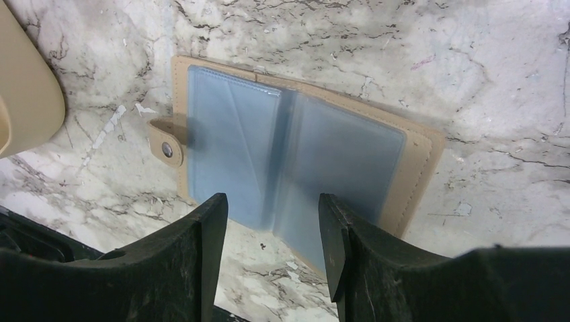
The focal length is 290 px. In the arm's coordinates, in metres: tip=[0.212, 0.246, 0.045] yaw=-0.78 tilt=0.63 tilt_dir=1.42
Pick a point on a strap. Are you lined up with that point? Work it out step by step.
Strap: pixel (167, 150)
Going straight down, the gripper lands at: (293, 178)
Gap right in the picture ≈ -0.075 m
Gap up in the picture ≈ 0.013 m
Picture right, in the arm's axes = (cos(yaw), sin(yaw)) = (cos(-0.78), sin(-0.78)) = (0.711, -0.703)
Picture up, in the arm's axes = (-sin(yaw), cos(yaw)) = (0.703, 0.711)
Move = gap right × picture right + gap up × picture up = -0.075 × (0.711, -0.703) + 0.013 × (0.703, 0.711) = (-0.044, 0.062) m
Target = tip + move = (0.212, 0.246) + (-0.044, 0.062) = (0.168, 0.308) m
Length of the move = √((-0.044)² + 0.062²) = 0.076 m
Lined up (within 0.02 m)? 0.076 ≥ 0.02, so no
